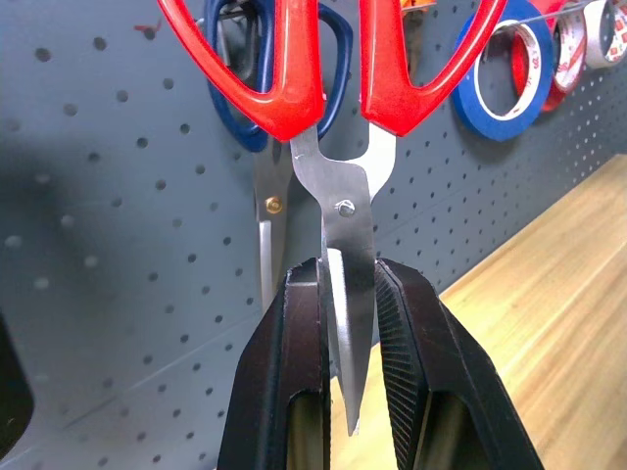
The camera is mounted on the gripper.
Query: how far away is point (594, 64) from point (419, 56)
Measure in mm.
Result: 288 mm
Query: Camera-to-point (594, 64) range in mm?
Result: 436 mm
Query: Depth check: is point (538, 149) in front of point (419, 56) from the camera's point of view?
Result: no
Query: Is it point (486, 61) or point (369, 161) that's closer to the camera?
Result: point (369, 161)
